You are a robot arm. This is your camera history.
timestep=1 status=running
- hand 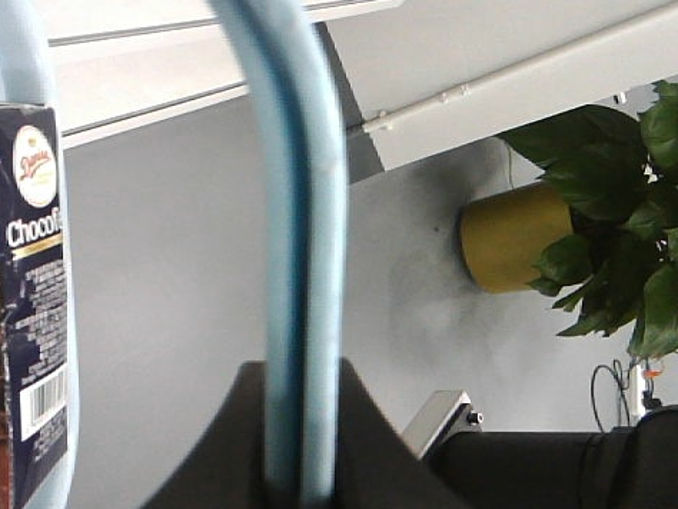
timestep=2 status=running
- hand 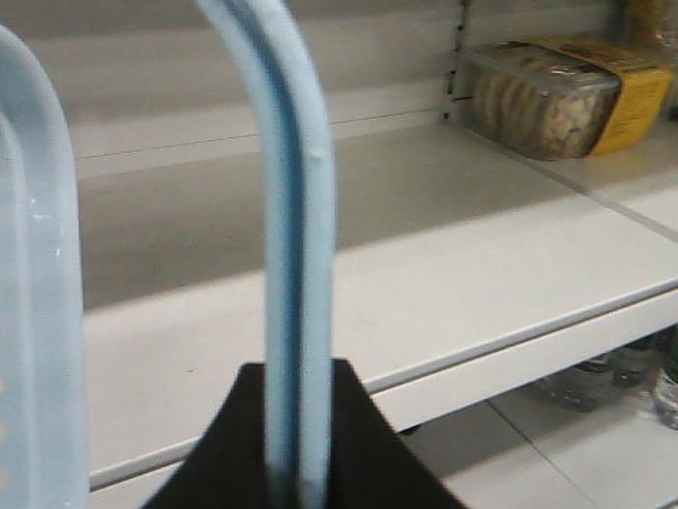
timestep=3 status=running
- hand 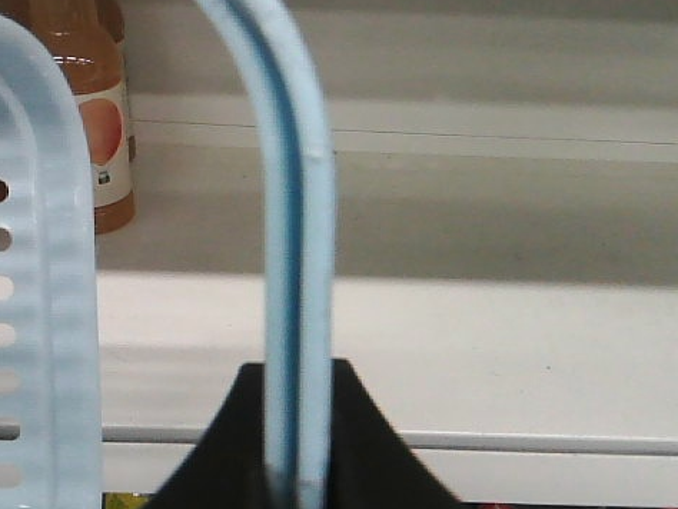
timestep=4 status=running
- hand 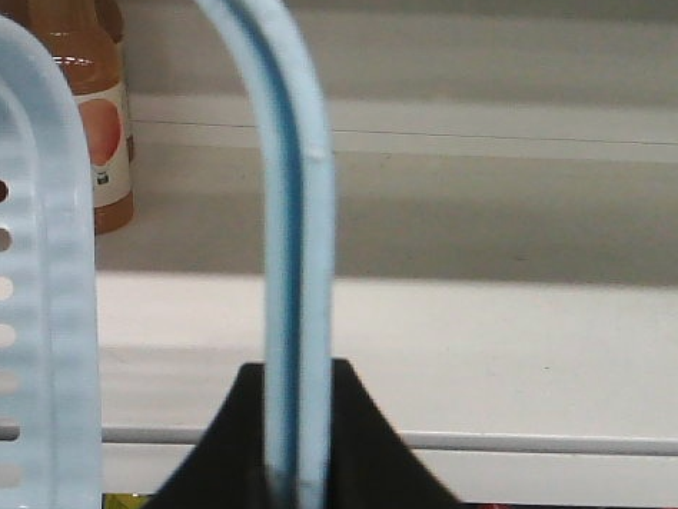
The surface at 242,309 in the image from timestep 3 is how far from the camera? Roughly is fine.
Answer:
45 centimeters
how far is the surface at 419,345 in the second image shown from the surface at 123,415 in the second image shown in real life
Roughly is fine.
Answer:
19 centimeters
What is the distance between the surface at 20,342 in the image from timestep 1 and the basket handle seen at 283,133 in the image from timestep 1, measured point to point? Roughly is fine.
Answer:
21 centimeters
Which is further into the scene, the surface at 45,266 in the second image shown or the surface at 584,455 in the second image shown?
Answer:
The surface at 584,455 in the second image shown
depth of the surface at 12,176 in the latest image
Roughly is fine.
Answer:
24 centimeters
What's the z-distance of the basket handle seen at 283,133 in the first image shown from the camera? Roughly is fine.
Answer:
9 centimeters
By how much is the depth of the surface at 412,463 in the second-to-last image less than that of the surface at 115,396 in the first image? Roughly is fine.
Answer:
99 centimeters
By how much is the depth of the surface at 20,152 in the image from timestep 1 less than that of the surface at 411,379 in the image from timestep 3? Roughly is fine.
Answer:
16 centimeters
